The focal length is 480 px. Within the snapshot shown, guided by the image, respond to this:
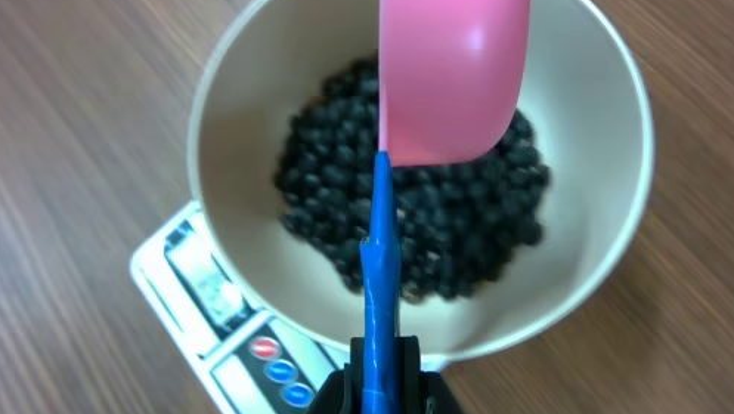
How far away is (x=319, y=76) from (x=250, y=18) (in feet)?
0.163

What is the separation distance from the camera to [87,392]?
0.269 meters

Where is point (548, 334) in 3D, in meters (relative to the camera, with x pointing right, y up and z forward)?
(0.095, -0.067, 0.244)

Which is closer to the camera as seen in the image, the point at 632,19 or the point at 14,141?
the point at 632,19

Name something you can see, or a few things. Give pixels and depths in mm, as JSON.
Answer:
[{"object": "scoop", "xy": [454, 56], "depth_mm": 116}, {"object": "beans", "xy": [436, 235], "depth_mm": 211}, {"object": "bowl", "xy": [615, 95], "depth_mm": 177}]

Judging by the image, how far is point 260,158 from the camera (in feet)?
0.731

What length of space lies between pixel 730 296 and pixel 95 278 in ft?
1.156

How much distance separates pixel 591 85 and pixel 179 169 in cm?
23.4

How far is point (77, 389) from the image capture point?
0.270 metres

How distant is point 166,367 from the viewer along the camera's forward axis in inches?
10.51

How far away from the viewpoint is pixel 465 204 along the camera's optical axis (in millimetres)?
213

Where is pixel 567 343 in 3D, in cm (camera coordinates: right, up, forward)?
(10.5, -7.1, 24.2)

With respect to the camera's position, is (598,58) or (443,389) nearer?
(443,389)

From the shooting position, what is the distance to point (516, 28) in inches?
4.50

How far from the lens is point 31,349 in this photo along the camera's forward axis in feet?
0.920

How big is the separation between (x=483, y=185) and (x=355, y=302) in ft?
0.254

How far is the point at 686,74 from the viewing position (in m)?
0.273

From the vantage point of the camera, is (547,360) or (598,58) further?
(547,360)
